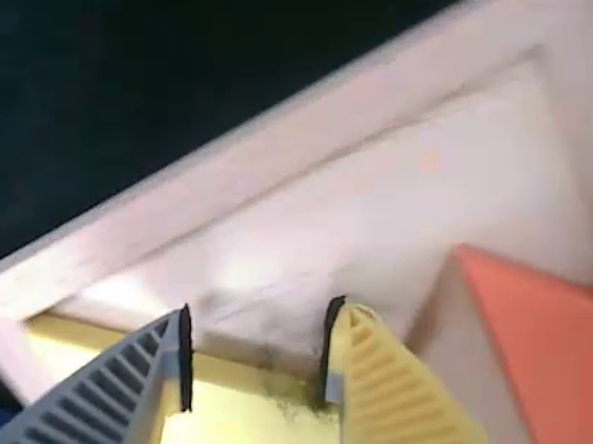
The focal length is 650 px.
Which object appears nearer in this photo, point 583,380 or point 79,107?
point 79,107

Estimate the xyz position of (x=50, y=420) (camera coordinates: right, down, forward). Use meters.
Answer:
(-0.035, 0.029, 0.090)

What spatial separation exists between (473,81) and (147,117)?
0.05 metres

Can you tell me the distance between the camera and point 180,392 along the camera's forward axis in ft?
0.36

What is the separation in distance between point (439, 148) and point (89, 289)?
7.0 centimetres

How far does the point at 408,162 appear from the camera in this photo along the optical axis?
0.12m

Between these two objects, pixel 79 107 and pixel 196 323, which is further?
pixel 196 323

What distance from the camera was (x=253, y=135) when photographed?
0.11m

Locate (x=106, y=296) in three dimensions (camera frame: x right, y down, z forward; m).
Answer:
(-0.037, 0.015, 0.123)

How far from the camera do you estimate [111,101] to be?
106 millimetres

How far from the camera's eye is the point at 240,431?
128 mm

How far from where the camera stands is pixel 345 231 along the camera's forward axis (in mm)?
121

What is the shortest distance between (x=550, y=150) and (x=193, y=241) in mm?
64

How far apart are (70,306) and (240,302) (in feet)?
0.11

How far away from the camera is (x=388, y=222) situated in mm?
121

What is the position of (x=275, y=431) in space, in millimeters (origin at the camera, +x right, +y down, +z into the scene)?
(-4, 42, 129)

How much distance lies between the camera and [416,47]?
0.11 m

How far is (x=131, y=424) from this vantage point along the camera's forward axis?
3.65 inches

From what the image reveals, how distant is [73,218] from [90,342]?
0.03 meters
